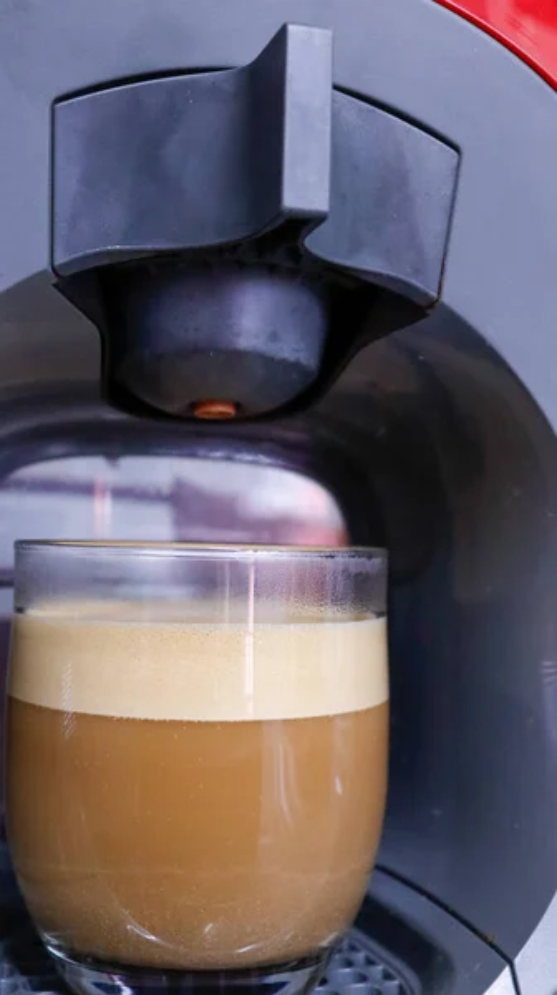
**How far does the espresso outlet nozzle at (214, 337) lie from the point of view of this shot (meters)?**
0.310 meters

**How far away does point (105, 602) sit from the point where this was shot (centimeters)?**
33.7 centimeters

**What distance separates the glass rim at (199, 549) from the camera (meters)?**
0.333 meters

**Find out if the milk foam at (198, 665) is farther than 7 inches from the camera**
yes

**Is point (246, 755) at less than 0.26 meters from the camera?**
no

